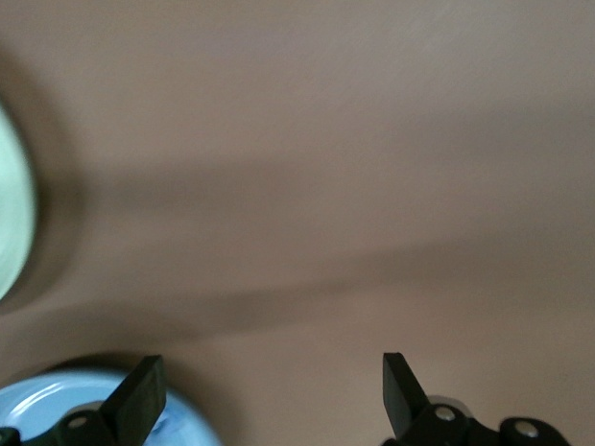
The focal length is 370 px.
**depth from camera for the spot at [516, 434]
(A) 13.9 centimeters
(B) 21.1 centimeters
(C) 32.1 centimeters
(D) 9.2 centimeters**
D

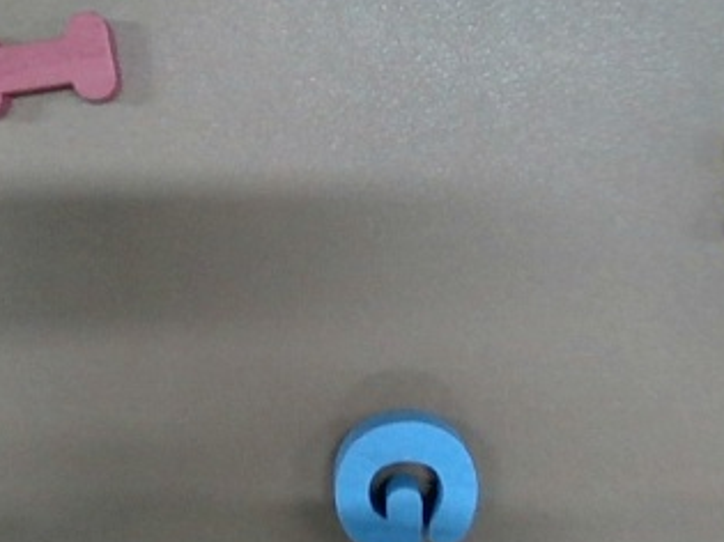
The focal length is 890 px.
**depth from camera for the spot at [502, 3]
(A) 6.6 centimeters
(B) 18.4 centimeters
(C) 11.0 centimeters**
B

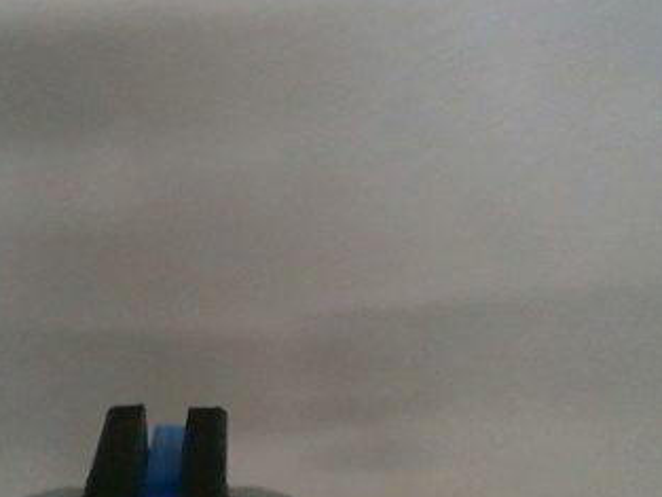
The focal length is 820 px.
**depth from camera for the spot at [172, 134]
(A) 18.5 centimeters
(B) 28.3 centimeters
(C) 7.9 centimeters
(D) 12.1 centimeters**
A

